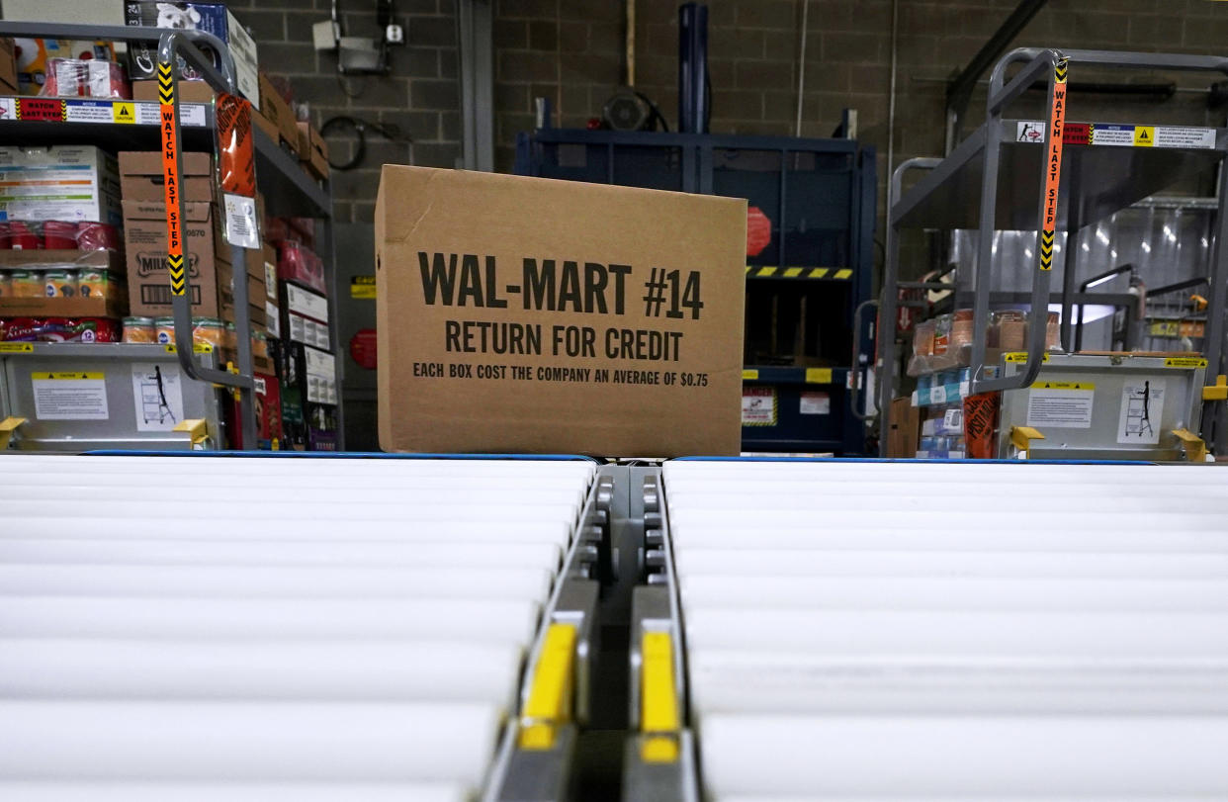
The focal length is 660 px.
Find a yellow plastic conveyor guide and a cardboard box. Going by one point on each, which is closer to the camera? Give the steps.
Yellow plastic conveyor guide: pixel (658, 700), depth ≈ 38.2 cm
Cardboard box: pixel (557, 315), depth ≈ 92.8 cm
Comparison: 38.2 < 92.8
Closer to the camera: yellow plastic conveyor guide
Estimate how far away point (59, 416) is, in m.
1.347
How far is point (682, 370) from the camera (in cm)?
96.4
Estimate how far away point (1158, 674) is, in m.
0.416
